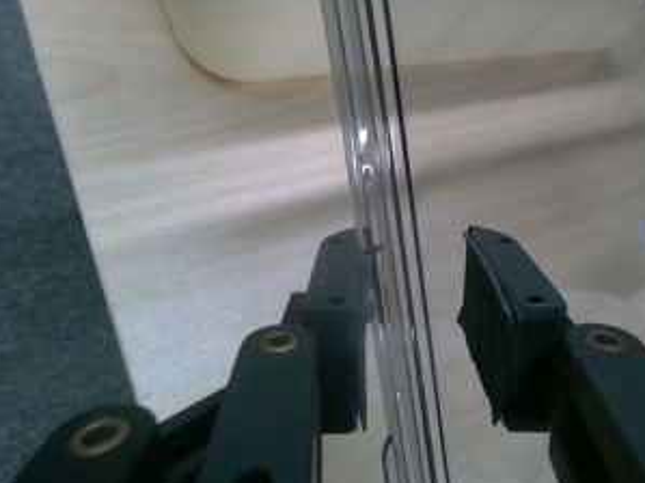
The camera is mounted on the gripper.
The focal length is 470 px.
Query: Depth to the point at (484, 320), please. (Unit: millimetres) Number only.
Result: 82
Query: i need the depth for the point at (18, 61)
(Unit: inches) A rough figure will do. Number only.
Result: 35
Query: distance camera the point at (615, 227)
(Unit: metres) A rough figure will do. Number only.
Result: 0.21
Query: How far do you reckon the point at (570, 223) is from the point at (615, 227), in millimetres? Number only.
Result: 31
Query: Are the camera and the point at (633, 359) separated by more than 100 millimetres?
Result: Nope
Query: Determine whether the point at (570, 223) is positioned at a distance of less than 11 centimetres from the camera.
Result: Nope
